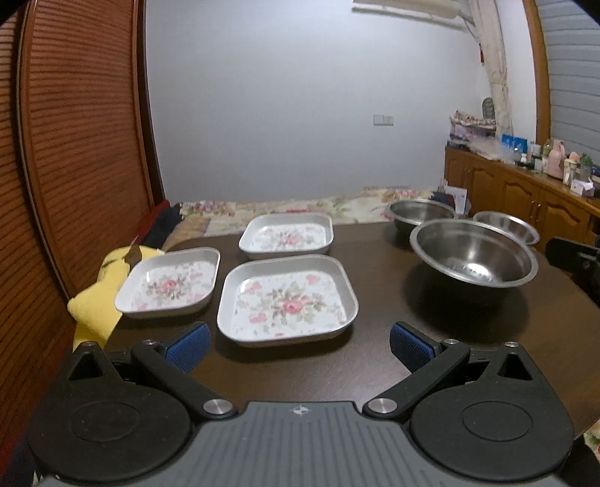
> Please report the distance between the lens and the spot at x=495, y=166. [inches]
The spot at x=495, y=166 is at a depth of 57.4 in.
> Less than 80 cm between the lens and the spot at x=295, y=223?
Yes.
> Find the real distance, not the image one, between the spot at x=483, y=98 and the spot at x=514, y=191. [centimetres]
The distance from the spot at x=483, y=98 to the spot at x=514, y=191 is 124.1 cm.
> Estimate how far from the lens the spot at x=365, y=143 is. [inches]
The z-distance from the camera to the spot at x=365, y=143 is 83.0 in.
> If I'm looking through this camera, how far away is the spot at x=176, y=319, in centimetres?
Looking through the camera, the spot at x=176, y=319 is about 31.6 cm away.
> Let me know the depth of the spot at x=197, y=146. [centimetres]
The spot at x=197, y=146 has a depth from the camera of 205.9 cm.
